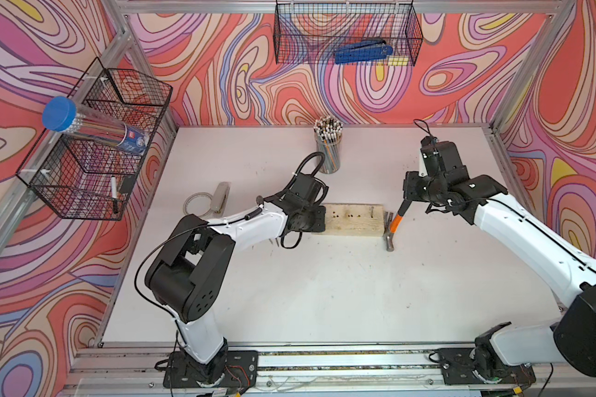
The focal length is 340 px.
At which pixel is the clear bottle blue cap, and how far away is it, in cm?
(61, 113), 63.0 cm
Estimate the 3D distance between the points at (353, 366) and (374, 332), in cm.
8.7
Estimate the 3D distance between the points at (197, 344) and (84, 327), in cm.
41.2
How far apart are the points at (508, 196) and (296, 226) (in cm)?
40.5
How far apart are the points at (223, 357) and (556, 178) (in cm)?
96.7
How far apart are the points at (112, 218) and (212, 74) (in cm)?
57.1
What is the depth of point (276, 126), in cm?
126.1
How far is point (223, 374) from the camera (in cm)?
72.8
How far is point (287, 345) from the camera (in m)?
0.795
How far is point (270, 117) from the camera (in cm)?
123.7
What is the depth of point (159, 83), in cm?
85.8
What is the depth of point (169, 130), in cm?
123.4
